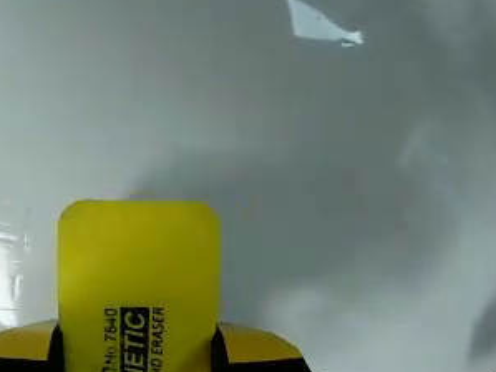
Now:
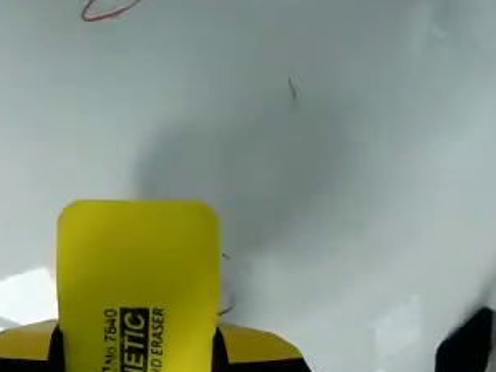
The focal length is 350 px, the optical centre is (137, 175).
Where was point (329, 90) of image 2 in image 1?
hidden
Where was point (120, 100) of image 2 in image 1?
out of view
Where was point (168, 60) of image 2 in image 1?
out of view
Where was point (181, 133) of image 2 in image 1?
out of view
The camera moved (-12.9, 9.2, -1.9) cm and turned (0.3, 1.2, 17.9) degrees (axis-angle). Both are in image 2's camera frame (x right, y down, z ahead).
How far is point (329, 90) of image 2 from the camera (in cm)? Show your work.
Same point in image 1: hidden, so can't triangulate
Estimated depth: about 17.2 cm
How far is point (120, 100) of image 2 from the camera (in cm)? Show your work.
Same point in image 1: out of view, so can't triangulate
Estimated depth: about 17.5 cm
